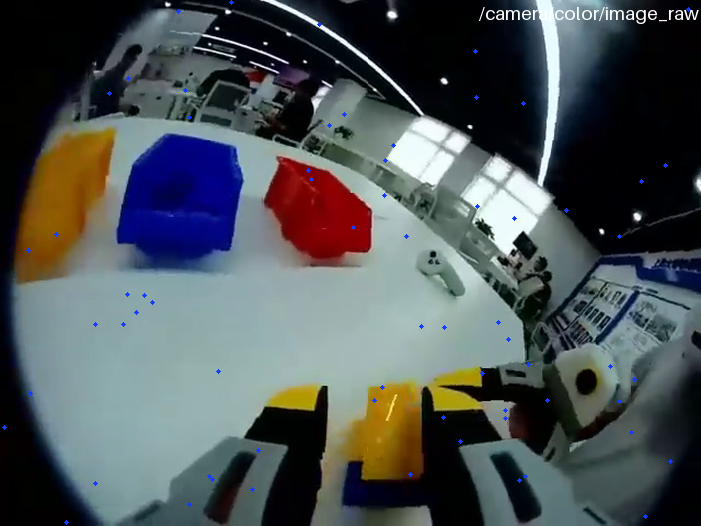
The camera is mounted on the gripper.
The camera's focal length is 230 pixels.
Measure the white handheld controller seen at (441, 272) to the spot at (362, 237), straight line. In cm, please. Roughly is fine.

24

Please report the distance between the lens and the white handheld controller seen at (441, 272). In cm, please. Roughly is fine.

49

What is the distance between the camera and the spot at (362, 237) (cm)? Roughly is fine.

33

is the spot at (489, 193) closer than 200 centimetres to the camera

No.

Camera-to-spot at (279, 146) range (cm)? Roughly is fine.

75

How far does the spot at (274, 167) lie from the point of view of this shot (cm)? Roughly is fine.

51

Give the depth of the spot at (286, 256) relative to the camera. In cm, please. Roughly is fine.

26

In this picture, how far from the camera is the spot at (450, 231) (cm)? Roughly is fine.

165

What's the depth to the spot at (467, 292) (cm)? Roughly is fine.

59

